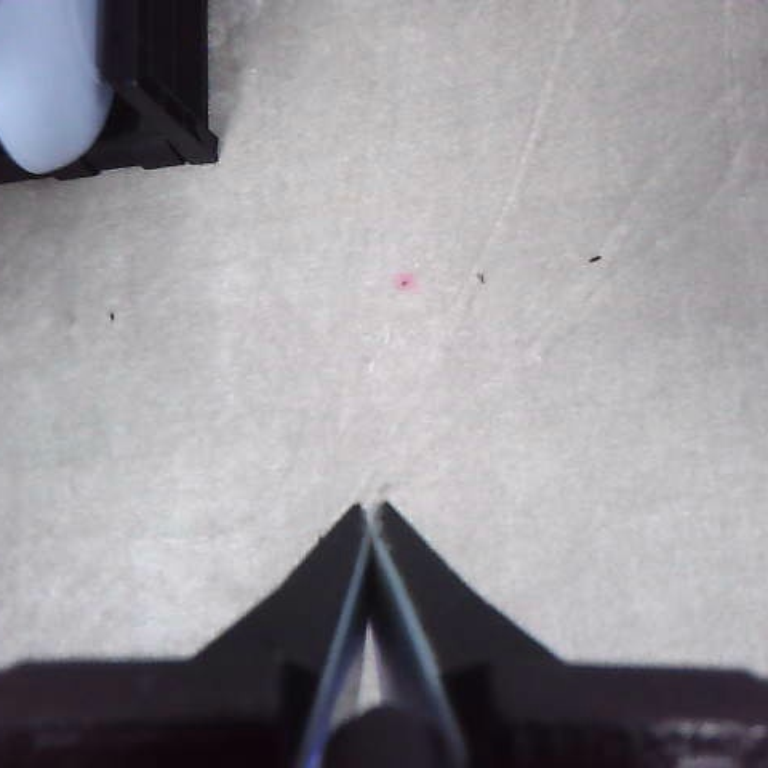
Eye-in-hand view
Operator: With 10 centimetres more along my pointing direction, would I still be short of the blue plate at (34, 82)?
Robot: Yep.
Operator: sideways move needed to align with the blue plate at (34, 82) in centimeters?
Robot: Left: 12.4 centimetres.
Operator: The blue plate at (34, 82) relative to the end effector axis, up/down, as seen from the wrist camera in centimeters?
Robot: Up: 7.9 centimetres.
